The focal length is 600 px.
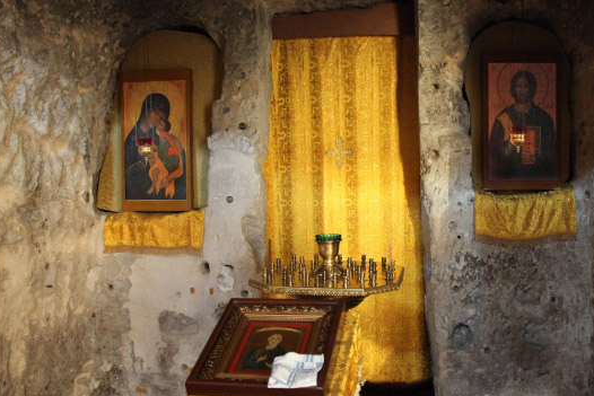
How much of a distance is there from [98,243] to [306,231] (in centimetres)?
159

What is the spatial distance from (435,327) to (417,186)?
3.92 feet

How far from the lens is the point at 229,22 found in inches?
172

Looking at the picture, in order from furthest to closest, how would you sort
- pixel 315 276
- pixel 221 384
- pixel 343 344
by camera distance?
pixel 315 276 > pixel 343 344 > pixel 221 384

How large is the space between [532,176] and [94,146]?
3.14m

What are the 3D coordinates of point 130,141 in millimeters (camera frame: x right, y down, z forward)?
(-1240, -417, 4594)

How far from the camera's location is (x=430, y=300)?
4159 mm

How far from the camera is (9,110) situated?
368 cm

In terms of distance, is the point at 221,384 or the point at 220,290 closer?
the point at 221,384

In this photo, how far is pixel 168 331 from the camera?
14.6 ft

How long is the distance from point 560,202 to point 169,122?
9.29ft

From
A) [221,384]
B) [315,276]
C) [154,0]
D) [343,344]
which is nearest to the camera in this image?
[221,384]

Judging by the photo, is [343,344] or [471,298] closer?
[343,344]

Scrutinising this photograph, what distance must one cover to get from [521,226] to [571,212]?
0.35 metres

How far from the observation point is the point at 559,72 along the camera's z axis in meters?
4.07

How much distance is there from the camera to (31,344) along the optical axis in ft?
12.7

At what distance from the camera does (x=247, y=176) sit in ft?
14.1

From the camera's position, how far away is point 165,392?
447cm

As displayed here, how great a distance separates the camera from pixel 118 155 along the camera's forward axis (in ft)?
15.2

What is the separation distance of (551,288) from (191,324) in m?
2.56

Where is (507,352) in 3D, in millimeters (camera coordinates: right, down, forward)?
(1446, 1062, 4000)

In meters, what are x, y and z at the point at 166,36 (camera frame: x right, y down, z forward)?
(-0.97, -1.20, 4.62)

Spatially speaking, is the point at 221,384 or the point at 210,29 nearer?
the point at 221,384
